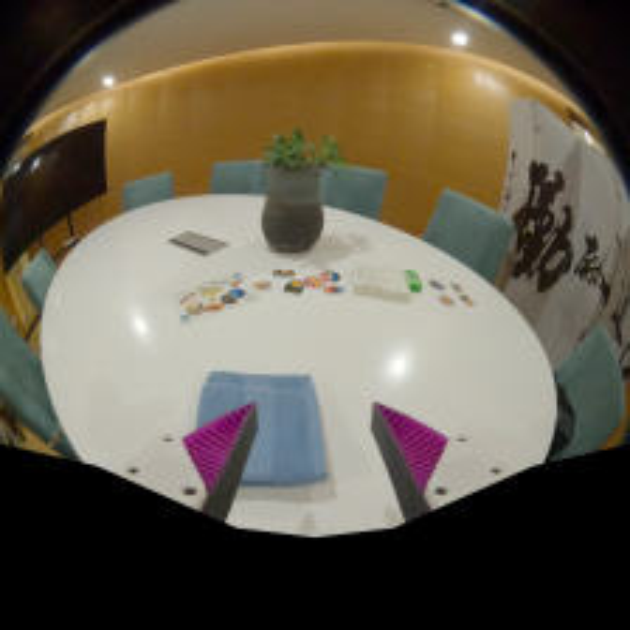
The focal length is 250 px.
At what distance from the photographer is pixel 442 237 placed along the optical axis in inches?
47.32

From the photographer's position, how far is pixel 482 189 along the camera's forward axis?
1787 millimetres

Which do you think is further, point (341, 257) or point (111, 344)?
point (341, 257)

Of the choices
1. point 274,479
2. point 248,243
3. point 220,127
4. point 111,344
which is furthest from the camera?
point 220,127

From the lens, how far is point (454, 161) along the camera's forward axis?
5.920 feet

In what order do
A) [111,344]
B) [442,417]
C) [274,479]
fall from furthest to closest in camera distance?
[111,344], [442,417], [274,479]

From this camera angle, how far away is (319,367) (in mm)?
439

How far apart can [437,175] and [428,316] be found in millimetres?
2245

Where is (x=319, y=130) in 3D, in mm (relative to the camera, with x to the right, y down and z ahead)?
(43, -2094, 2233)

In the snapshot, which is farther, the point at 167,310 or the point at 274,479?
the point at 167,310

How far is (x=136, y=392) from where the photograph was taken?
0.349m

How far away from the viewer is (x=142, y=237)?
0.922 metres

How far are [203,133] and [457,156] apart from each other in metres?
3.044

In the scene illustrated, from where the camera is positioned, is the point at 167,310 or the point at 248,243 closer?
the point at 167,310

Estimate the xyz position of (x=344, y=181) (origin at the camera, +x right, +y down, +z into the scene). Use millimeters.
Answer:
(195, -888, 1473)

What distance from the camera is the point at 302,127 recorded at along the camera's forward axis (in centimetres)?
225.5

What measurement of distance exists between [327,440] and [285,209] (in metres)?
0.604

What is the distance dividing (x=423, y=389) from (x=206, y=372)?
39.6 cm

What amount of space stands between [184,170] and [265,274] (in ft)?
10.299

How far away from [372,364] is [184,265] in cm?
64.1

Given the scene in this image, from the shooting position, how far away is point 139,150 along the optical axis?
80.55 inches

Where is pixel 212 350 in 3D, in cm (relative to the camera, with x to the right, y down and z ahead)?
(-20.3, 7.1, 45.2)

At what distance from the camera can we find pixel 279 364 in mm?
439
